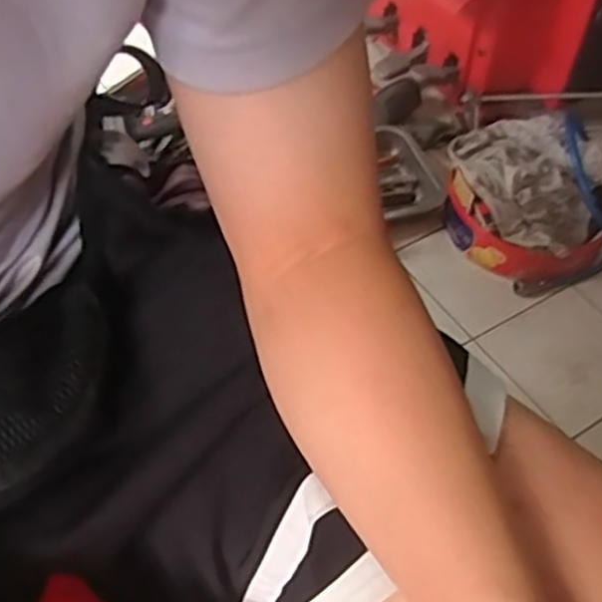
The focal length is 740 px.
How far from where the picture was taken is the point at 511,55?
4.231ft

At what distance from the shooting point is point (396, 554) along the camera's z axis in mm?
293

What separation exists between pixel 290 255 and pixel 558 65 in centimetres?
107.0

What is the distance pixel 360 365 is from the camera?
1.030 feet

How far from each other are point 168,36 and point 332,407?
156 millimetres

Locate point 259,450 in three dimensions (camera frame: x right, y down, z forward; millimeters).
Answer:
(-20, 75, 357)

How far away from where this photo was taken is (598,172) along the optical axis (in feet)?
3.770

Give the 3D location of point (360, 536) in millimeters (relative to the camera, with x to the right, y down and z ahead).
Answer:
(27, 106, 318)

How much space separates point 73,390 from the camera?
13.83 inches

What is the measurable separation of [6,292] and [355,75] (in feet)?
0.700

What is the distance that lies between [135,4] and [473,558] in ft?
0.754

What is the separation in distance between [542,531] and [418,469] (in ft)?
0.241

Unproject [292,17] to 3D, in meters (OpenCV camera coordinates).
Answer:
(-0.002, -0.098, 0.274)

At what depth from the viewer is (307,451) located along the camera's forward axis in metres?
0.336

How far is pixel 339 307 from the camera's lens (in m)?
0.323

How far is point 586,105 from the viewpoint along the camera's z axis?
1301 mm

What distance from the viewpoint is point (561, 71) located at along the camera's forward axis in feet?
4.095

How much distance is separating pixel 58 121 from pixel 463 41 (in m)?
1.077
